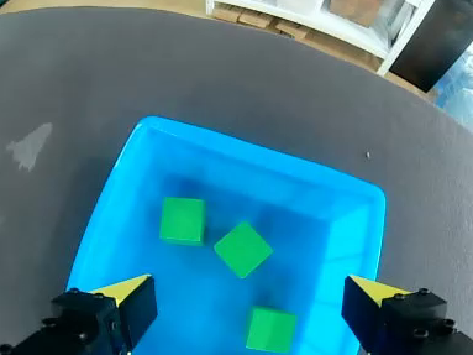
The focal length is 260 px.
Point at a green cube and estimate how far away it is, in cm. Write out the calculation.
Location: (243, 249)
Opposite edges: (226, 264), (259, 235)
Span in the image = sqrt((259 - 226)^2 + (264 - 235)^2) = 44 px
True span: about 2.9 cm
Depth = focal length * true span / span in the image = 260 * 2.9 / 44 = 17.1 cm
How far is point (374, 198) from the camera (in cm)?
15.3
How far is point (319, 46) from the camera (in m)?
1.292
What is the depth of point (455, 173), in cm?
26.0
